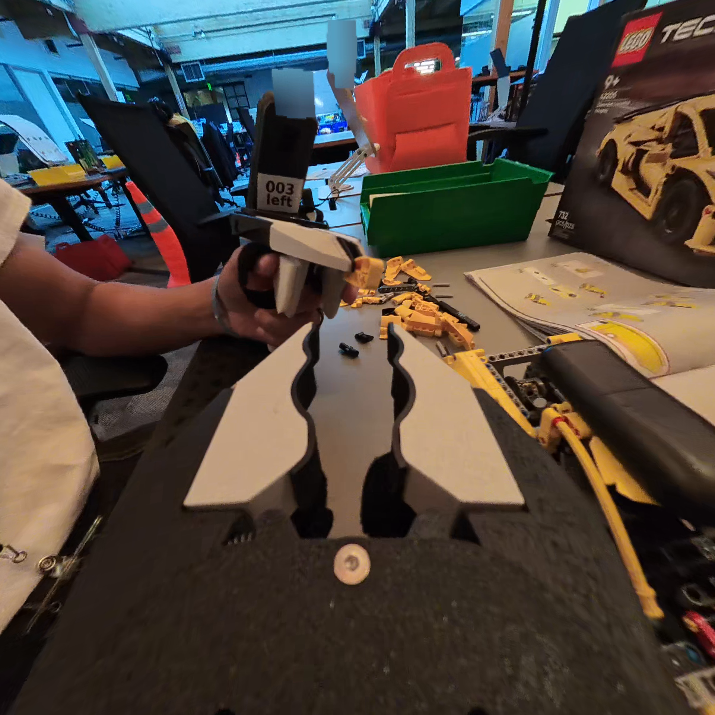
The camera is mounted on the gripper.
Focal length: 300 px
**Question:** Quick one: depth of the open booklet at (572, 297)? I need it in cm.
**Answer:** 36.5 cm.

**Question:** Estimate how far from the lens the green bin at (444, 209) is. I need it in cm.
**Answer:** 48.1 cm.

**Question:** Which one is deeper in the image, the point at (635, 461) or the point at (68, 191)?
**Answer:** The point at (68, 191).

**Question:** how far away is the point at (134, 253) from the camera in this shot
I need it in cm.
**Answer:** 311.2 cm.

**Question:** Give me the depth of the point at (560, 130). I need it in cm.
**Answer:** 100.2 cm.

